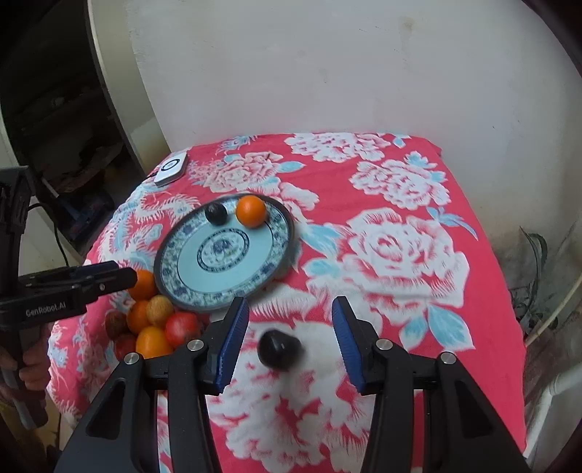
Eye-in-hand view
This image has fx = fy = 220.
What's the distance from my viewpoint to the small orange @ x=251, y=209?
About 21.1 cm.
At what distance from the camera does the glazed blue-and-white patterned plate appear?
Somewhere near 20.4 cm.
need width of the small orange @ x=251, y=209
I'd put it at 3.1 cm.
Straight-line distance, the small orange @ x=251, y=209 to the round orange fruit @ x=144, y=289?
Just about 12.9 cm.
